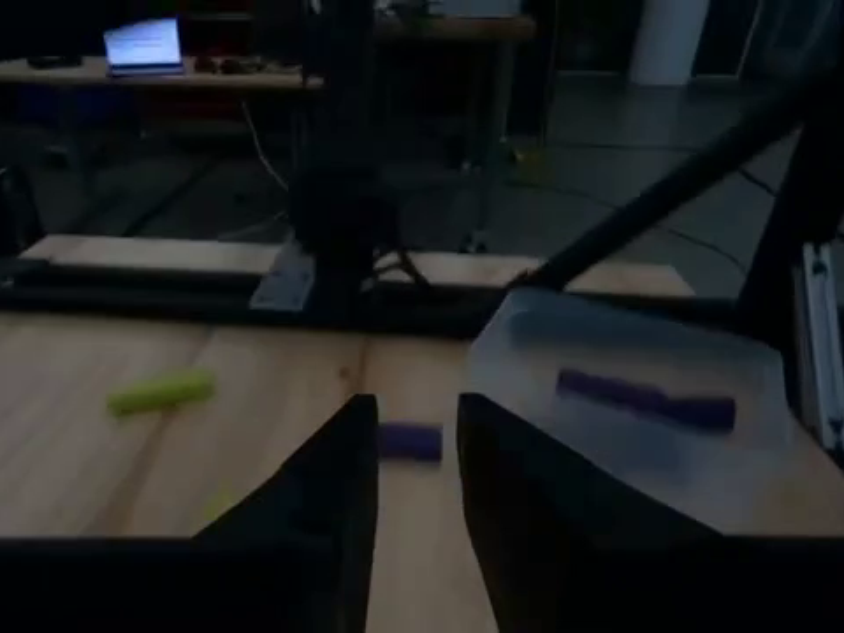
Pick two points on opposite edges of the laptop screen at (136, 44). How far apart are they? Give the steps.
Actual span ≈ 29.8 cm
Opposite edges: (106, 47), (178, 41)
Apparent span = √((178 − 106)² + (47 − 41)²) = 72 px
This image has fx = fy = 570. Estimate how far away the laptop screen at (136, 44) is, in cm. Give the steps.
Depth = focal length × actual span / apparent span = 570 × 29.8 / 72 = 235.9 cm
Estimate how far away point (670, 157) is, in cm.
370.7
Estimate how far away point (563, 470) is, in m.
0.07
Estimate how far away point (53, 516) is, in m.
0.35
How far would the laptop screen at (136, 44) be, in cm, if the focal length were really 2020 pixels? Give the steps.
Depth = focal length × actual span / apparent span = 2020 × 29.8 / 72 = 836.1 cm
